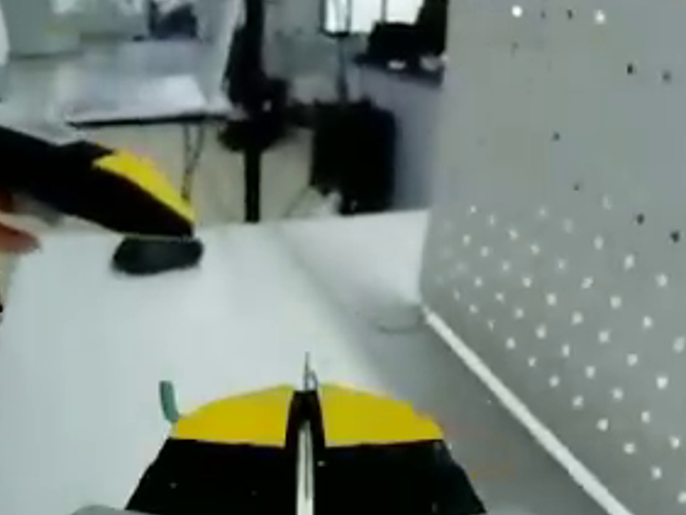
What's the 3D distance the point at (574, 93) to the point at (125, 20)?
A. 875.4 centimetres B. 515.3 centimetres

B

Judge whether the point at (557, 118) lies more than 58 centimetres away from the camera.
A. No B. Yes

A

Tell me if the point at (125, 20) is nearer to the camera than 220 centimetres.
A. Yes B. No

B

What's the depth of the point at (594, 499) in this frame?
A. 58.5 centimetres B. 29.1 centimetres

B

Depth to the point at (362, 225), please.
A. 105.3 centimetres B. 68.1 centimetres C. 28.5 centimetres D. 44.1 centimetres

B

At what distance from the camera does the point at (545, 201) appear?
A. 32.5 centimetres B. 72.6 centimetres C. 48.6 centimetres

A

